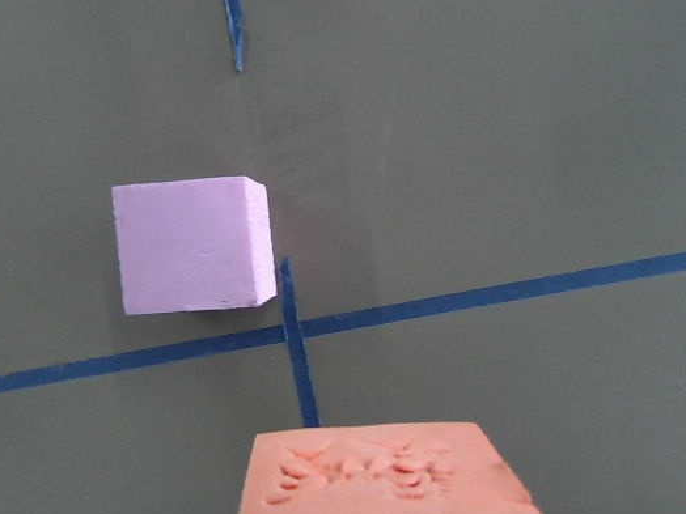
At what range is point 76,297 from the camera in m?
0.341

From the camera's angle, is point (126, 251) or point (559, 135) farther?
point (559, 135)

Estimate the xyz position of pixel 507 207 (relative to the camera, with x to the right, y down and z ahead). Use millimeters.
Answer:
(90, -27, 334)

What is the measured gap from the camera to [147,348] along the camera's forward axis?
34.0cm

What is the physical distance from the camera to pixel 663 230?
332mm

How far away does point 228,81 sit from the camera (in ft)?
1.098

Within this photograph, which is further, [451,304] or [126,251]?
[451,304]

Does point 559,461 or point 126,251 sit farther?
point 559,461

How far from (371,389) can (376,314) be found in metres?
0.042

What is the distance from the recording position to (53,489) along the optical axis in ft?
1.126

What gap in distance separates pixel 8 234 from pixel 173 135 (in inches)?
4.29

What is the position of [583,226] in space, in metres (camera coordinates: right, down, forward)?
(0.131, -0.016, 0.333)

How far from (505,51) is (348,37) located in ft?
0.282

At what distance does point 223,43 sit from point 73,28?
0.276 feet

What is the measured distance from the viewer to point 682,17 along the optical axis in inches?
12.89

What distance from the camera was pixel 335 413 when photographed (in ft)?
1.112

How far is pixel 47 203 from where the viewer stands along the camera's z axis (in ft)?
1.115

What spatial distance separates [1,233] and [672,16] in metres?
0.388

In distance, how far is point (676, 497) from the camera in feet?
1.100

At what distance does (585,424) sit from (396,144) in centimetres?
18.6

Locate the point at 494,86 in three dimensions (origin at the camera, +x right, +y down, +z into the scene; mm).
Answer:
(82, -93, 331)
